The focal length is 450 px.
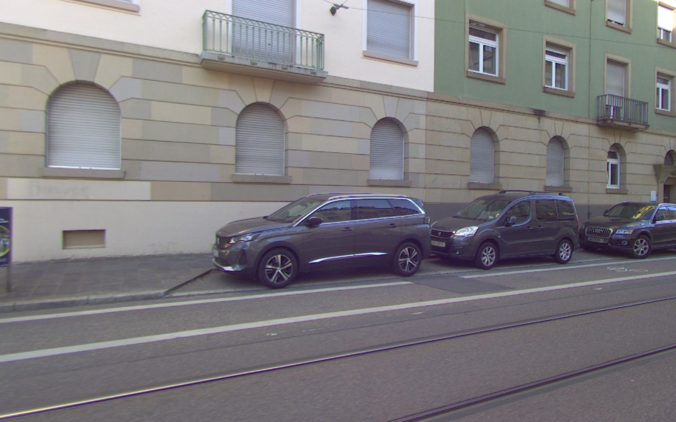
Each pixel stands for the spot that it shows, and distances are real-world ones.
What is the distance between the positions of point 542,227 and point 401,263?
4087 mm

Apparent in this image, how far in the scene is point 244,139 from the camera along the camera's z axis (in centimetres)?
1214

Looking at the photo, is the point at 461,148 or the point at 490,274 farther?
the point at 461,148

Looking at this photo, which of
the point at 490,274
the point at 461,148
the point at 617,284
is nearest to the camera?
the point at 617,284

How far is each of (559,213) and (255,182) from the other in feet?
26.6

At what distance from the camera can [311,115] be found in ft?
41.4

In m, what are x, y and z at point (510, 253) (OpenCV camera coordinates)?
(4.32, 1.03, 11.10)

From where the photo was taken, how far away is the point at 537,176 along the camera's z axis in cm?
1672

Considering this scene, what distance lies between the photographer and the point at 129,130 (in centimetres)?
1070

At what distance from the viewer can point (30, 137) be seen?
9.95 metres

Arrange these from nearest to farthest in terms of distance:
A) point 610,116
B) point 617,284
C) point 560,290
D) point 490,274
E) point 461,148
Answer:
point 560,290
point 617,284
point 490,274
point 461,148
point 610,116

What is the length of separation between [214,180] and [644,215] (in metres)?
12.8

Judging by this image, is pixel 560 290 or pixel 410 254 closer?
pixel 560 290

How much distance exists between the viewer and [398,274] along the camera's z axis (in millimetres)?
9344

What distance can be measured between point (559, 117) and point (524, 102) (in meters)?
1.95

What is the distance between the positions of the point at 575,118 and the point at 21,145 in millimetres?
17987

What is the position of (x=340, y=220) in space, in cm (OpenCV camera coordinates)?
(7, 19, 882)

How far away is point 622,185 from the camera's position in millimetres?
19046

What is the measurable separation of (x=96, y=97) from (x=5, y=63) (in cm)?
165

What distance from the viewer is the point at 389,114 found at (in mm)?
13865

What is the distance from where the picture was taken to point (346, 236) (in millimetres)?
8776

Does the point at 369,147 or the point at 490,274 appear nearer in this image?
the point at 490,274

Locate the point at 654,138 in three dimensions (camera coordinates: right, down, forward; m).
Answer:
(14.89, -3.25, 20.14)
